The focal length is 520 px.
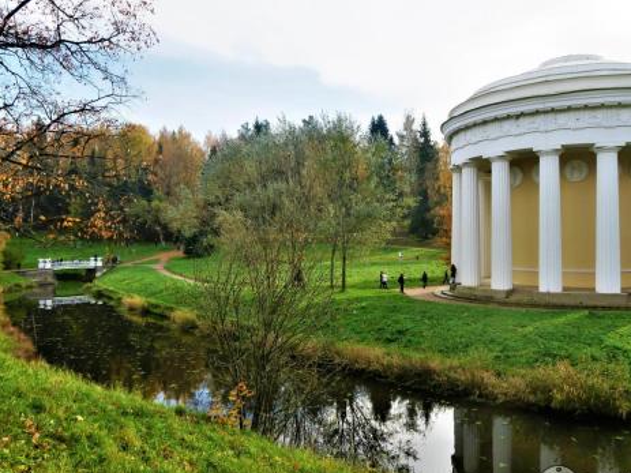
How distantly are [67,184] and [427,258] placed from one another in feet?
117

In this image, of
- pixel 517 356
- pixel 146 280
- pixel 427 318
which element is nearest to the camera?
pixel 517 356

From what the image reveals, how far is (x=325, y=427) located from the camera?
11.0 m

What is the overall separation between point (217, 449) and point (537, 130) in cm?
1530

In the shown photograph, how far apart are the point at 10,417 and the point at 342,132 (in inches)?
873

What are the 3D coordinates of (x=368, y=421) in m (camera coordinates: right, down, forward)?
(1.19, 4.14, 11.48)

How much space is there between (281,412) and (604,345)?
856 cm

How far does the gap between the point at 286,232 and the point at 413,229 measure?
1814 inches

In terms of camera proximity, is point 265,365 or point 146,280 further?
point 146,280

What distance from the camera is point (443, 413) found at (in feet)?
38.5

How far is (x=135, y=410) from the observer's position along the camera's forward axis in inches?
287

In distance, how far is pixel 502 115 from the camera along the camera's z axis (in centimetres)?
1814

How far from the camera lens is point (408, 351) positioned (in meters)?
15.2

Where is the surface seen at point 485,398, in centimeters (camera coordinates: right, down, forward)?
(404, 385, 1212)

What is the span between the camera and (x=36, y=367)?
9087mm

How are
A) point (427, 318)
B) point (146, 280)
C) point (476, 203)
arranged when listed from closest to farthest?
1. point (427, 318)
2. point (476, 203)
3. point (146, 280)

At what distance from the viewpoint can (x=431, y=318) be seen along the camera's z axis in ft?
55.6

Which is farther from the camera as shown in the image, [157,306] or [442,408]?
[157,306]

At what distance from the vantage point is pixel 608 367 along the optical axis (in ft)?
38.4

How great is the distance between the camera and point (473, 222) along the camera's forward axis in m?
20.2

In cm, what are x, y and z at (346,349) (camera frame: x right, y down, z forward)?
(97, 348, 1586)

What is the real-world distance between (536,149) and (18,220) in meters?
15.4

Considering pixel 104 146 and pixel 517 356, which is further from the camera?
pixel 517 356
